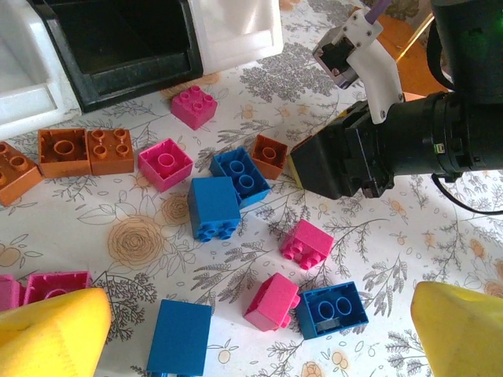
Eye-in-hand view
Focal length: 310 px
> If a laser dot intended for the orange brick at (x=20, y=174) fell on the pink brick at (x=277, y=298), would the dot be off to the right or left of where it should be?
1: right 2: left
1
> Sorting by position in the frame with the highest in the image listed first, which of the orange brick at (x=20, y=174) or the pink brick at (x=277, y=298) comes first?
1: the orange brick 2: the pink brick
1
> Would the orange brick at (x=20, y=174) have to move leftward in the picture to reach its centre?
1: yes 2: no
2
> To extend this photo's scene beyond the gripper, continuing away from the blue brick at (x=327, y=310), should I add canvas on the right or left edge?
1: left 2: right
1
